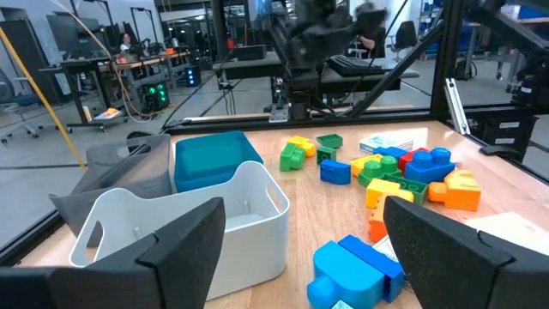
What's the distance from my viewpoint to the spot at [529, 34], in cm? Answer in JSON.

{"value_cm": 66.7}

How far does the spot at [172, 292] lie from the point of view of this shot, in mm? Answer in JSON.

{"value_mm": 66}

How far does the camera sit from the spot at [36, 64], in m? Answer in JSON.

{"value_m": 3.155}

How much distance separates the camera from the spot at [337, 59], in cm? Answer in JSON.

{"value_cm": 117.0}

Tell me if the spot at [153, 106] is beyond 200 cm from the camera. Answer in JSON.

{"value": true}

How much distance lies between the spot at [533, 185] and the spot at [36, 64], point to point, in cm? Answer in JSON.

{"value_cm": 431.5}

